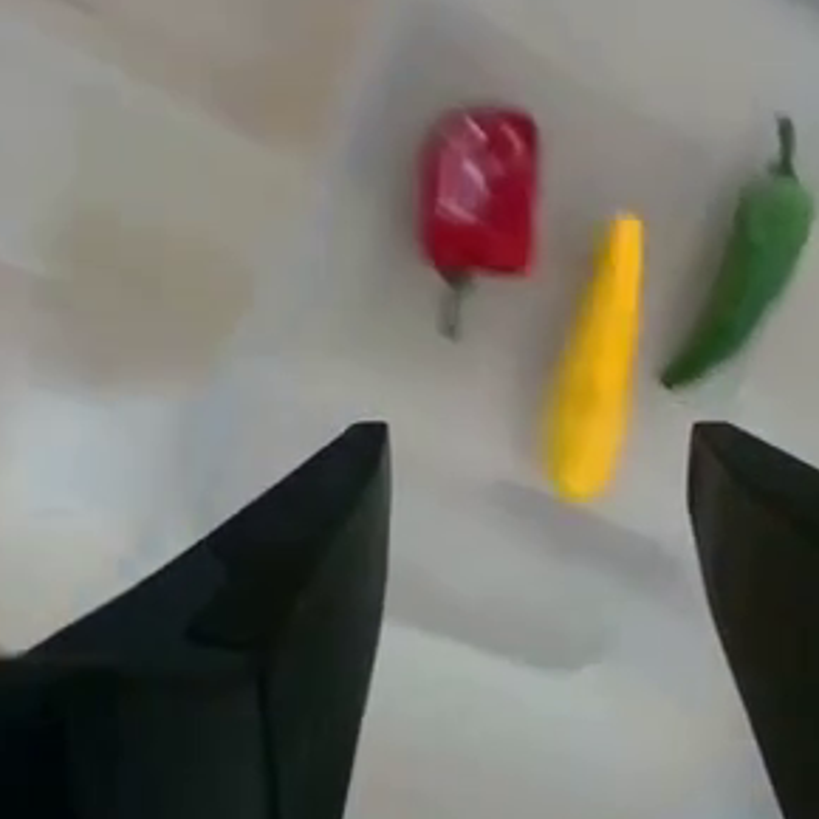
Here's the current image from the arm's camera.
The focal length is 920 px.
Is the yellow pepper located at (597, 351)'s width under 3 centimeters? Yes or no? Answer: yes
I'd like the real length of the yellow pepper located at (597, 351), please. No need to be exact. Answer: 6 centimeters
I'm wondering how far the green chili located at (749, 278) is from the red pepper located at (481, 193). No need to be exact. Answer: 7 centimeters
